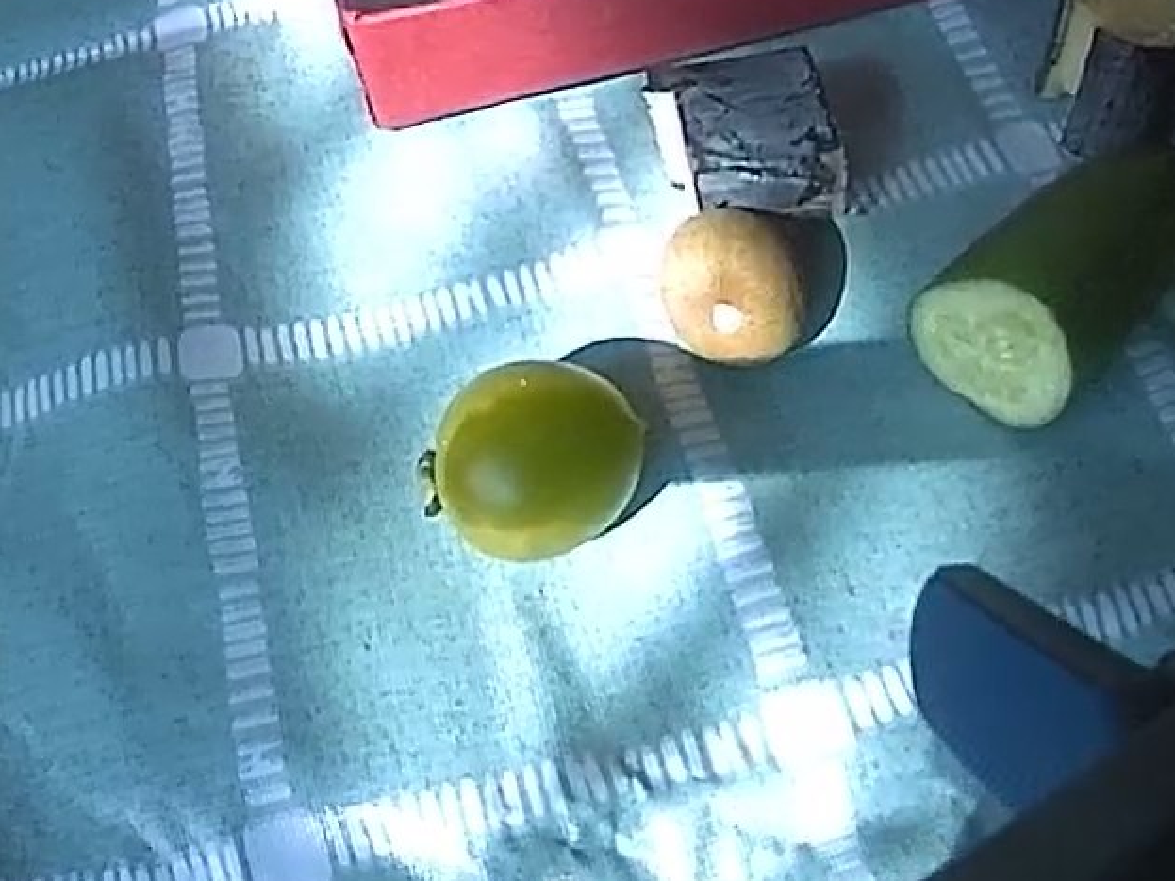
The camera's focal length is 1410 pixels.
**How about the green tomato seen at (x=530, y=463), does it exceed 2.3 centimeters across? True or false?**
True

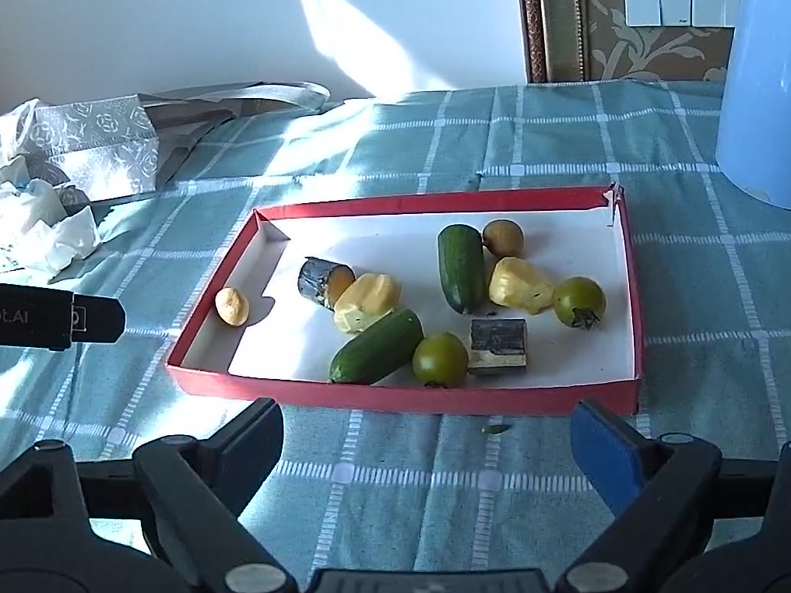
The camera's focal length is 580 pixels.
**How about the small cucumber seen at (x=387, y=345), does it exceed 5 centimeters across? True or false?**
False

